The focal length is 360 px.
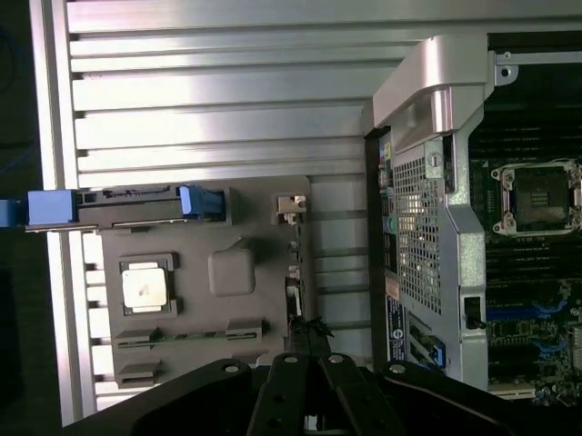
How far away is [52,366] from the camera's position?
1186 mm

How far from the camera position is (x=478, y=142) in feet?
1.189

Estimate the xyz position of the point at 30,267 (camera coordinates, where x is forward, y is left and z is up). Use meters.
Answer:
(1.182, 0.867, -0.152)

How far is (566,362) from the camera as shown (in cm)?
37.4

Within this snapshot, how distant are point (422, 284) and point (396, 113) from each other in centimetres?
13.5

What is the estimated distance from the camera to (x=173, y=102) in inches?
14.65

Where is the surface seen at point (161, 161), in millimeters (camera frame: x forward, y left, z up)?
(375, 135, 64)

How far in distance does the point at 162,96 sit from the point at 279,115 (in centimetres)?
12.4

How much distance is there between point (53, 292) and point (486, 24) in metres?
0.539

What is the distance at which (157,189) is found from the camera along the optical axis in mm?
222

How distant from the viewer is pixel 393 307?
1.216ft

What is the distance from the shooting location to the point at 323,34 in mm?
374

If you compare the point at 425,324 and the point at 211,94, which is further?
the point at 211,94

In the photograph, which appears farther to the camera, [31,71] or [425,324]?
[31,71]

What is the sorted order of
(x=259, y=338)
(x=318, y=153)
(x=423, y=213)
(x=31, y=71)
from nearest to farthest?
1. (x=423, y=213)
2. (x=259, y=338)
3. (x=318, y=153)
4. (x=31, y=71)

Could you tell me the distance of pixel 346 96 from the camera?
37.7cm

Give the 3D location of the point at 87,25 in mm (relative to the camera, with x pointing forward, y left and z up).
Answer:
(368, 211, 204)

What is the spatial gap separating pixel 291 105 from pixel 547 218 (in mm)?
291

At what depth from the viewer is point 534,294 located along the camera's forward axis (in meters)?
0.370

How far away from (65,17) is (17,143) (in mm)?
1080

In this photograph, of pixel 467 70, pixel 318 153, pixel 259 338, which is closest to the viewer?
pixel 467 70

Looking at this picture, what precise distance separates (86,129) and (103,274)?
0.503ft

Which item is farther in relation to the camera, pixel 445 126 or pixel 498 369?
pixel 498 369
